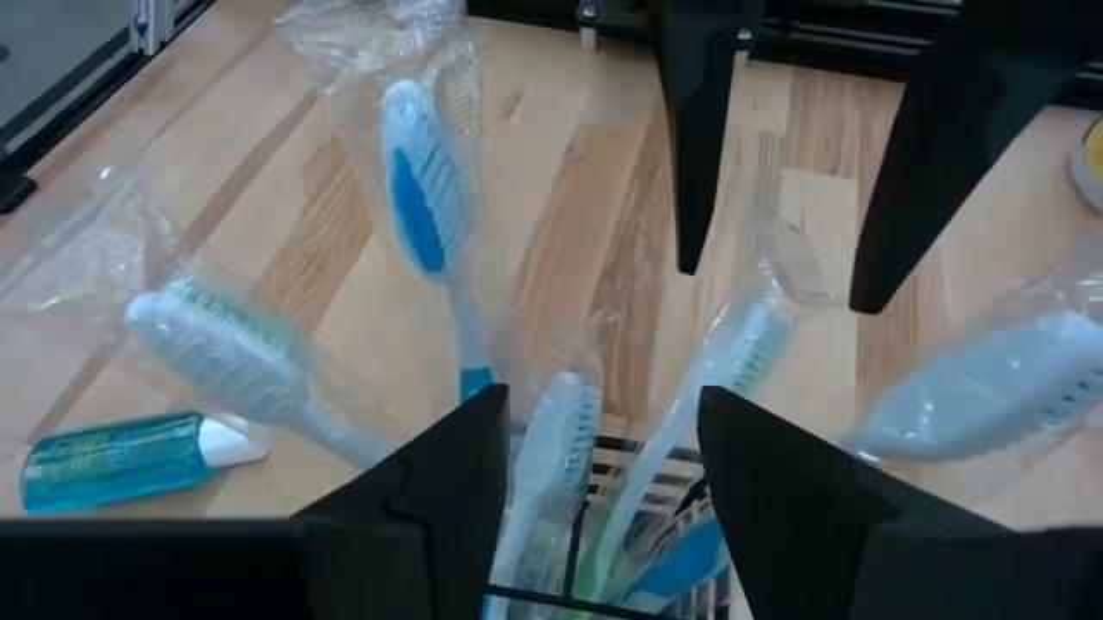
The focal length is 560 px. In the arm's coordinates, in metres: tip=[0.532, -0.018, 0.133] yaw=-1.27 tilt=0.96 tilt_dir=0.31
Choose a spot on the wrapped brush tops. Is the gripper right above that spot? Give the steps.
Wrapped brush tops: at (560, 438)
Going straight down, the gripper lands at: (596, 459)
Gap right in the image: about -0.009 m
Gap up in the image: about 0.003 m
Image right, in the arm's axes = (cos(yaw), sin(yaw)) = (cos(-1.27), sin(-1.27)) = (0.296, -0.955)
Image up, in the arm's axes = (-sin(yaw), cos(yaw)) = (0.955, 0.296)
Move = gap right * image right + gap up * image up = -0.009 * (0.296, -0.955) + 0.003 * (0.955, 0.296) = (0.000, 0.009) m
Target = tip + move = (0.532, -0.018) + (0.000, 0.009) = (0.532, -0.009) m
Distance to move = sqrt(0.000^2 + 0.009^2) = 0.009 m
Lined up (within 0.02 m)? 0.009 < 0.02, so yes
